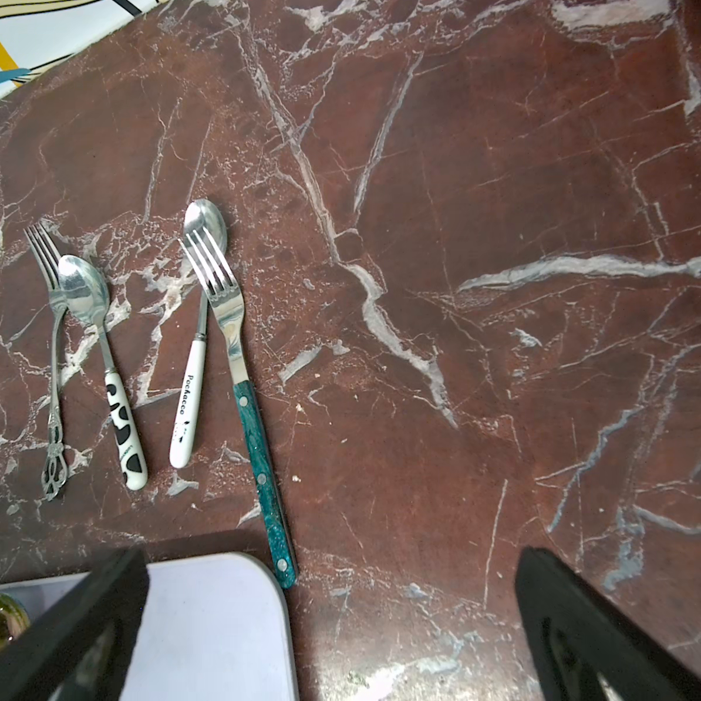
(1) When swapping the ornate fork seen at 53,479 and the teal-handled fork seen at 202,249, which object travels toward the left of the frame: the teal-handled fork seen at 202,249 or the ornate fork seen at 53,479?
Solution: the teal-handled fork
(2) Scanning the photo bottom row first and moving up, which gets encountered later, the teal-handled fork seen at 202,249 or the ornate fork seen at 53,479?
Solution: the teal-handled fork
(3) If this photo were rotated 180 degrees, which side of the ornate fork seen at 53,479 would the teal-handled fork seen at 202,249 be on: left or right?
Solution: left
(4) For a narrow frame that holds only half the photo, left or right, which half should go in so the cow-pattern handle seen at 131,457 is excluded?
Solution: right
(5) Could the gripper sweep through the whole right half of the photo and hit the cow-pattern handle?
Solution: no
